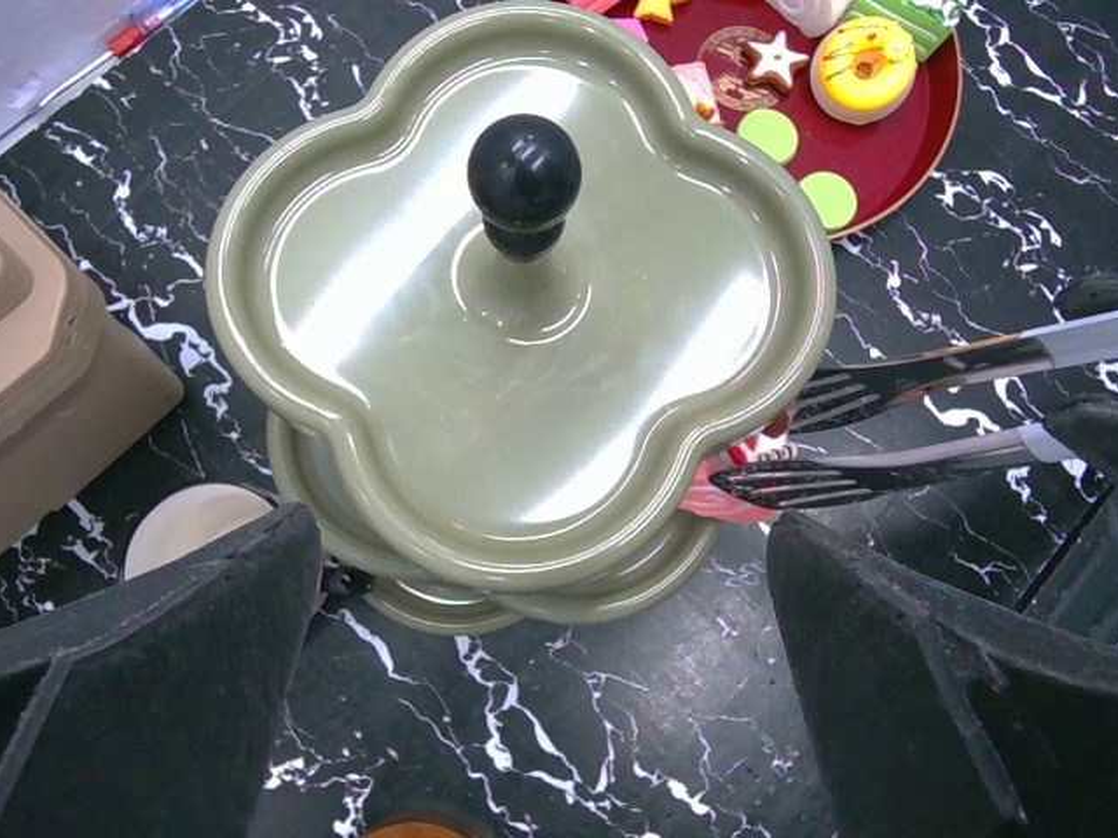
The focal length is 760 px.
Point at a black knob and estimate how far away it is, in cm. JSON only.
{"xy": [521, 157], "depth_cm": 18.3}
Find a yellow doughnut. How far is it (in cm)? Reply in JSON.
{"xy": [862, 74], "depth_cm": 52.5}
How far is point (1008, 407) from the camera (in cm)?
51.7
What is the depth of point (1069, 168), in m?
0.56
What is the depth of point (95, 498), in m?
0.47
